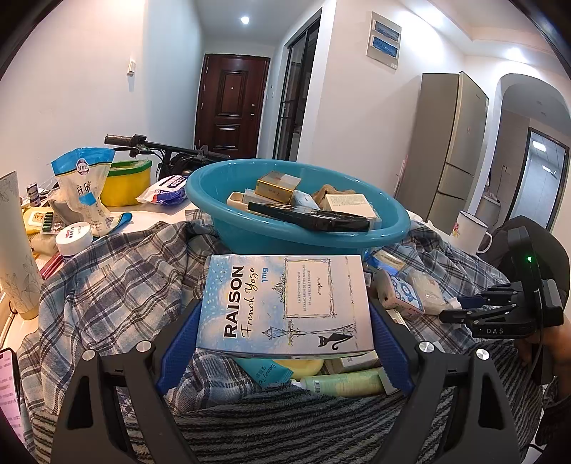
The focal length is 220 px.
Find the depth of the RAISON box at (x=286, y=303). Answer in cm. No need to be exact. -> It's roughly 11 centimeters from the lens.
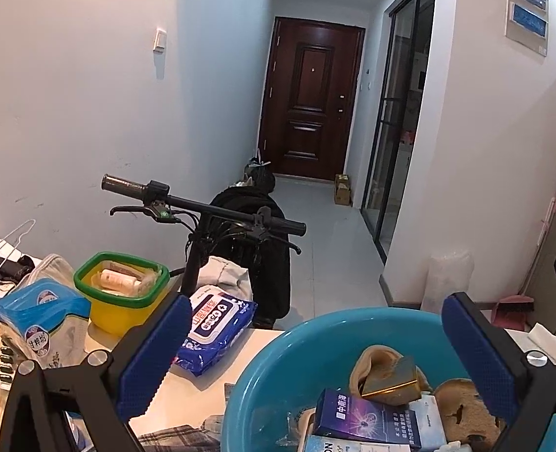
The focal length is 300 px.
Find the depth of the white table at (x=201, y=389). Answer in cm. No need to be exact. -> It's roughly 33 centimeters from the lens.
